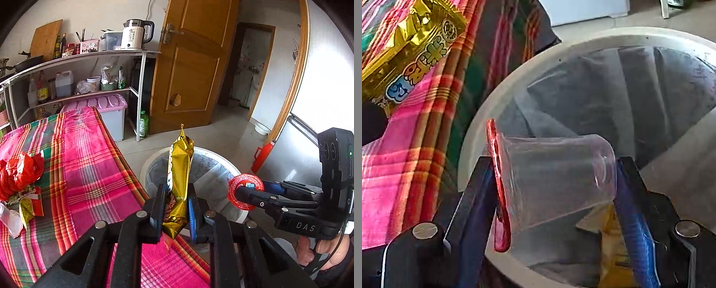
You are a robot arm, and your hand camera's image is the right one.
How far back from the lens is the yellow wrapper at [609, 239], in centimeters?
Its depth is about 29.1 centimeters.

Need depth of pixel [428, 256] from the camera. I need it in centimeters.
7.5 centimeters.

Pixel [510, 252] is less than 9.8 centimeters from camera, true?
no

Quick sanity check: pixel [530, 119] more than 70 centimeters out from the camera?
no

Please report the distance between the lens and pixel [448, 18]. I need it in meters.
0.156 meters.

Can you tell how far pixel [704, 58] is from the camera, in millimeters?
The camera is 253 millimeters from pixel [704, 58].

